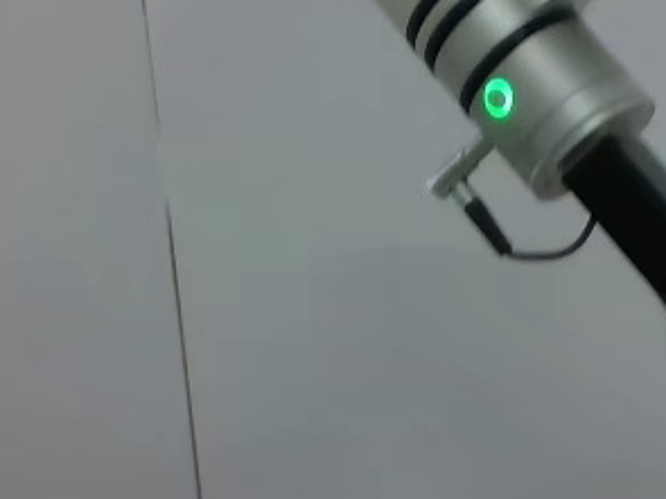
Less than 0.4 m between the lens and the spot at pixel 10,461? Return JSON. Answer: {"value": false}
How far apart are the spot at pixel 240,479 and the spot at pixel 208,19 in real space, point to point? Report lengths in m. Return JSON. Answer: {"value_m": 0.280}
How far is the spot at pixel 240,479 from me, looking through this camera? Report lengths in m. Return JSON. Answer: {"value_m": 0.810}
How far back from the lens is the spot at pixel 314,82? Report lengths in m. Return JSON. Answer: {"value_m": 0.861}
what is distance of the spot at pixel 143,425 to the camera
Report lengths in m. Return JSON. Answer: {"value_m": 0.803}
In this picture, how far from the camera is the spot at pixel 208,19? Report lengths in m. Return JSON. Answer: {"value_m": 0.853}
